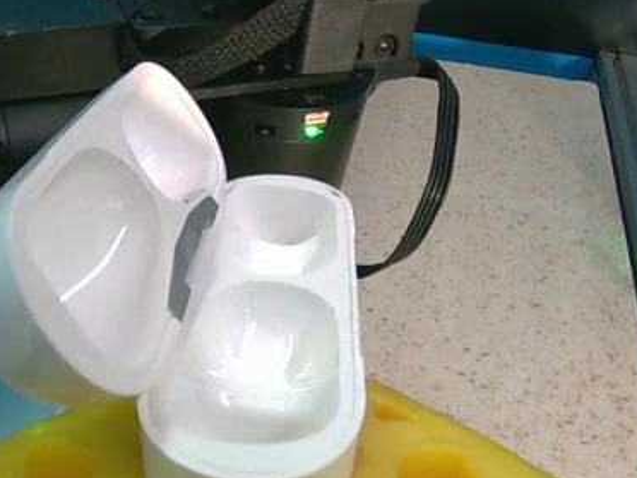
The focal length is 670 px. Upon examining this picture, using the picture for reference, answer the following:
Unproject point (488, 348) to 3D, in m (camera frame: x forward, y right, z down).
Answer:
(0.391, 0.094, 0.060)

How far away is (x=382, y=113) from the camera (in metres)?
0.571

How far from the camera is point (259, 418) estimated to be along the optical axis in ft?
0.207

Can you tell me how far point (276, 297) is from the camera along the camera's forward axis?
7.8 centimetres

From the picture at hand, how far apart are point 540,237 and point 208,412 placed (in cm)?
43.4

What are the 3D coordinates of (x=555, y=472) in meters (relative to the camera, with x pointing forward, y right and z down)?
(0.339, 0.111, 0.110)

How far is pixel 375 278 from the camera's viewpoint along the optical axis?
1.394 ft

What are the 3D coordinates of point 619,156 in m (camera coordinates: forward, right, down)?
(0.545, 0.234, -0.066)

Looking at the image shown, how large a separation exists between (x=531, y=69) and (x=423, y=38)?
0.114m

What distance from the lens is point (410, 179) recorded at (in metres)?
0.504

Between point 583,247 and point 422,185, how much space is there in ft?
0.374

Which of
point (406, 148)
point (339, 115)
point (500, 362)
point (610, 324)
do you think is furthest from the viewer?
point (406, 148)

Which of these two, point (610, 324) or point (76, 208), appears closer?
point (76, 208)

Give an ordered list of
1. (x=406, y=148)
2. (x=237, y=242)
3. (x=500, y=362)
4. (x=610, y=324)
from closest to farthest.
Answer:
1. (x=237, y=242)
2. (x=500, y=362)
3. (x=610, y=324)
4. (x=406, y=148)

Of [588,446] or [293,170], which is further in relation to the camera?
[588,446]

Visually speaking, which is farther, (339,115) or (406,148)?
(406,148)

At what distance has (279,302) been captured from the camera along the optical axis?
0.077 metres

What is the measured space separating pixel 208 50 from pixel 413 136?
0.413 m

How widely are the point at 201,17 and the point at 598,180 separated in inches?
17.10

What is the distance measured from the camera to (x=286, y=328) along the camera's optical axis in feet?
0.245

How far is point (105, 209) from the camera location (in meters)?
0.065

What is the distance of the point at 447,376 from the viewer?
375mm
